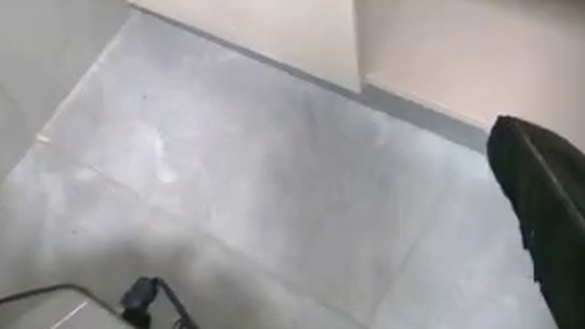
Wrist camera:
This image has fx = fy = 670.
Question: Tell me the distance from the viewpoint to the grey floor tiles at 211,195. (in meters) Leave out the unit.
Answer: 0.898

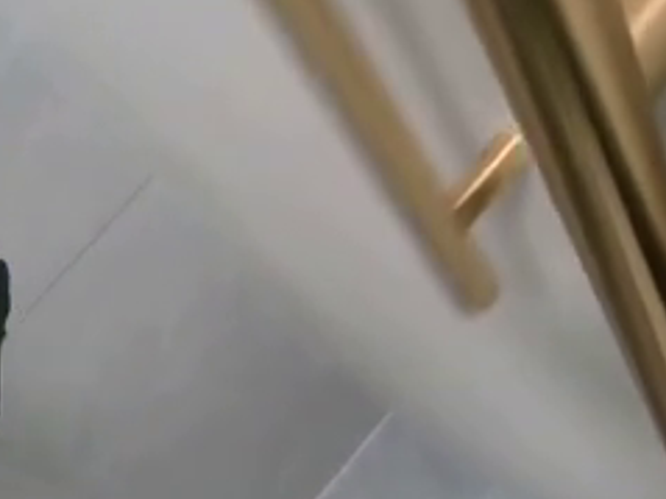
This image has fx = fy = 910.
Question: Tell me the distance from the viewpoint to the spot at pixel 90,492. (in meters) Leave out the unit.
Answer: 0.667

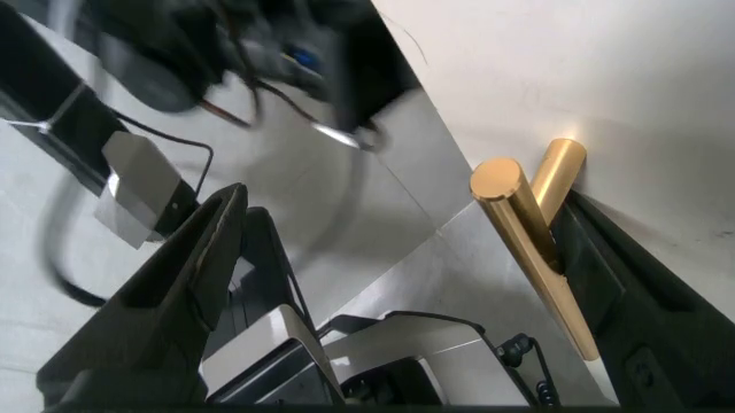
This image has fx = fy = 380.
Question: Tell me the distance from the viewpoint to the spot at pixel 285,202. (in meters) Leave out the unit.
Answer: 0.709

